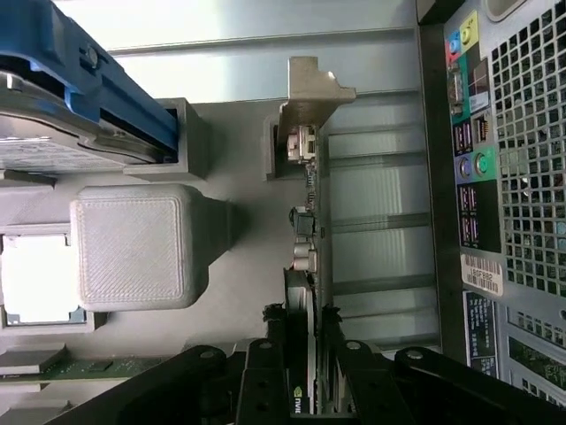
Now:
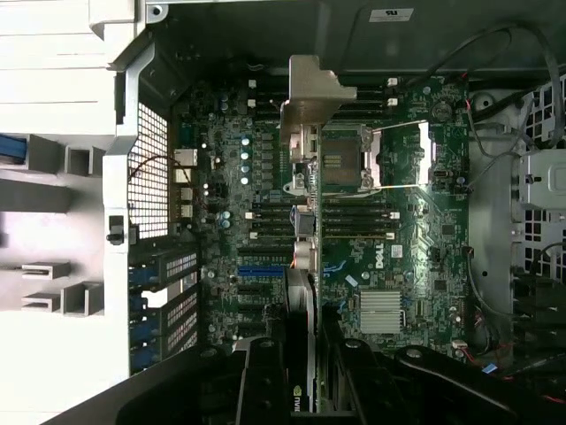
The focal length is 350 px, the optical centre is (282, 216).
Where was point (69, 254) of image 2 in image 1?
[243, 323]
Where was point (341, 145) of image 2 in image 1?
out of view
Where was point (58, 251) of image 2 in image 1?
[222, 321]
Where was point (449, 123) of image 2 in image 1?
out of view
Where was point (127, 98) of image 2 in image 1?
out of view
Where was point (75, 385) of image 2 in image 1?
out of view
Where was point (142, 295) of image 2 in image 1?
out of view
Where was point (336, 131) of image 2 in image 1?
out of view
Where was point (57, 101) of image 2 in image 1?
[192, 43]
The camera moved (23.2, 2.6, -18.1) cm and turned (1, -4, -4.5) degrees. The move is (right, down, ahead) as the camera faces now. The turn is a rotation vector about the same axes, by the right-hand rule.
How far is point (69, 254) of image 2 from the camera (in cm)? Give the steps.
In image 1: (243, 323)
Lens distortion: small
Corrected for the turn = (243, 323) rotated by (-1, 4, 4.5) degrees = (259, 327)
Disparity in x = 259 − 69 = 190 px
Pixels from centre = 259 − 282 = -23 px
Depth = (focal length × move right − pixels from centre × move ahead) / disparity = (350 × 23.2 − (-23) × (-18.1)) / 190 = (8120 − 416.3) / 190 = 7703.7 / 190 = 40.5 cm
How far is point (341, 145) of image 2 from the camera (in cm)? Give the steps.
In image 1: out of view, so can't triangulate
Depth by eye ≈ 36.8 cm
